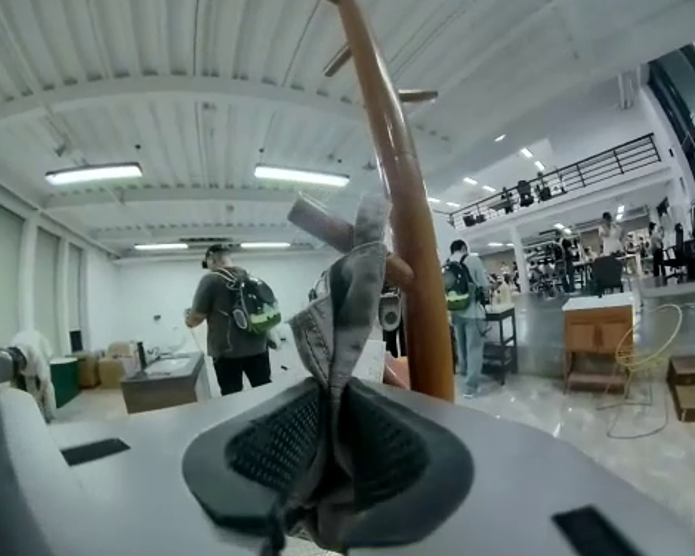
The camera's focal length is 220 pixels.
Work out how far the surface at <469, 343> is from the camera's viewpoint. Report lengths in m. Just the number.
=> 2.14
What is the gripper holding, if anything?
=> A piece of grey fabric
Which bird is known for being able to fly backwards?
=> The hummingbird
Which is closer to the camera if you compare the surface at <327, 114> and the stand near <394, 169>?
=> stand near <394, 169>
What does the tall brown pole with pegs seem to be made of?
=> It seems to be made of smooth, polished wood.
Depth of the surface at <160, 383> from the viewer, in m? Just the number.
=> 1.14
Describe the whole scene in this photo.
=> The photo shows a large, bright indoor space with a white ridged ceiling and long light fixtures, seen from just behind a gripper beside a brown pole with pegs. Two people wearing backpacks stand in the middle distance among tables and boxes. On the right, more people and furniture can be seen near an upper level with a dark railing.
